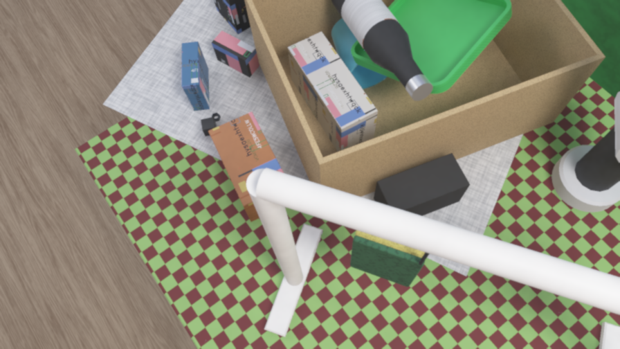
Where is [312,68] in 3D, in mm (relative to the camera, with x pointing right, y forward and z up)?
(4, 753, 160)

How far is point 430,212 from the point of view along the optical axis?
0.748m

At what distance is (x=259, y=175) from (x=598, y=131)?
64.1cm

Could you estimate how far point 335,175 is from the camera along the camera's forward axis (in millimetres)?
654

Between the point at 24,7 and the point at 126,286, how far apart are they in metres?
1.382

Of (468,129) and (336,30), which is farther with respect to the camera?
(336,30)

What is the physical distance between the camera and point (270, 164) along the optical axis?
2.355 ft

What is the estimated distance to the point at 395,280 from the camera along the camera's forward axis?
0.523 m

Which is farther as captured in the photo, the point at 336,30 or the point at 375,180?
the point at 336,30

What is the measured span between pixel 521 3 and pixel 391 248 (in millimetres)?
518

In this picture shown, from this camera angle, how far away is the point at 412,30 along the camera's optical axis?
2.460 ft

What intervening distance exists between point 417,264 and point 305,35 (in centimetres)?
52.7

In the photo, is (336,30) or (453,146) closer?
(453,146)

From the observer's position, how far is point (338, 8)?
2.458 ft

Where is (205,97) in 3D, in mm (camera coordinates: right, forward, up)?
(-171, 820, 127)

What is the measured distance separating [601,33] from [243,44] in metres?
0.693

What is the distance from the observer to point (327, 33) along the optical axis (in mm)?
867

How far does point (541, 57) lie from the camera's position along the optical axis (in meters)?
0.760

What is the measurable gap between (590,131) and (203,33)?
67.7 cm

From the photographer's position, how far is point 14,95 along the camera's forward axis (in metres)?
2.011

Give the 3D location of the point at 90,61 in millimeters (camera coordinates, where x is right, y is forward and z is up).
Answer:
(-905, 2062, 468)
